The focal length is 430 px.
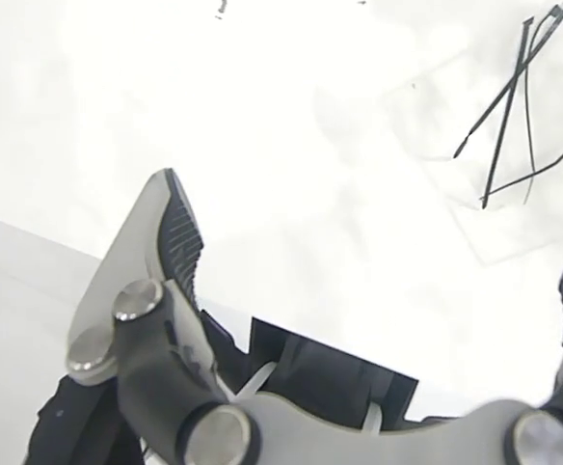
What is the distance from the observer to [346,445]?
0.065 meters

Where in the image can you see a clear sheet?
(428, 110)

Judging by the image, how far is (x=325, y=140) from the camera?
0.235m

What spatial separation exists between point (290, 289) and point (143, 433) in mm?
232

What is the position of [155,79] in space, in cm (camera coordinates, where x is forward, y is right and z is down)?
(26.5, -7.2, -9.3)

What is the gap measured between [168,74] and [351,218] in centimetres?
13.6

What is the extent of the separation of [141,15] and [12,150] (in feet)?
0.531

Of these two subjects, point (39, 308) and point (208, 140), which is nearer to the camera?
point (208, 140)

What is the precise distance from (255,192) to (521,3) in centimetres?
18.4

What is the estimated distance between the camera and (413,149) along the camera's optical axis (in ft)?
0.703

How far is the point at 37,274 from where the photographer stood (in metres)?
1.817

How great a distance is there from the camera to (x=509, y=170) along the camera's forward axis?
196mm

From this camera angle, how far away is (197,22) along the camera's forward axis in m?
0.232

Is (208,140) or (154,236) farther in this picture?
(208,140)

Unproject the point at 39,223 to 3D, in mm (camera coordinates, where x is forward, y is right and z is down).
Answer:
(384, -175, -15)

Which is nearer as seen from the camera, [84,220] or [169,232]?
[169,232]

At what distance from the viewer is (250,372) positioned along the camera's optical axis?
0.847 m

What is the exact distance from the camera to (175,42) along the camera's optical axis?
245 millimetres
